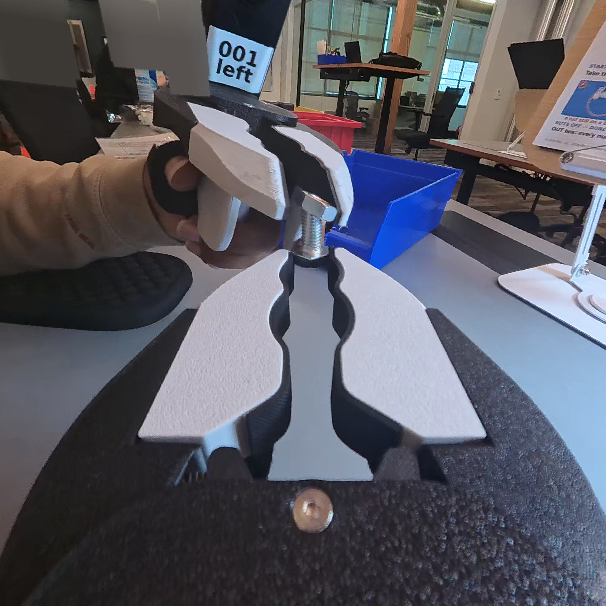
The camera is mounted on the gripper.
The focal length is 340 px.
What's the depth to the nut near (309,254), in millimetres? Answer in JSON.
Answer: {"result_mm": 122}
How far away does the spot at (84,453) sit from the point where this was shot, in millimetres? Answer in JSON.
Answer: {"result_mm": 65}
Could you estimate how far the silver hex bolt near (313,225) is from the camera, in millimetres? Answer in JSON.
Answer: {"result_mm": 119}
Which is the closer of the two, the white sign stand near (604,299) or the spot at (40,184)? Answer in JSON.
Answer: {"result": "spot at (40,184)"}
Estimate the distance between the camera and the spot at (406,33). In millimetres, please. Answer in JSON.
Answer: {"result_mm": 3811}
What's the camera depth reading for the spot at (78,389), in millimetres? Answer in JSON.
Answer: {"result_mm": 253}
Now find how far the white sign stand near (604,299) is from the nut near (309,254). In millimetres, please. Answer in JSON.
Answer: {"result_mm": 444}
How far does the camera sit from the spot at (122,176), in millimetres? Answer in JSON.
Answer: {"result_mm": 254}
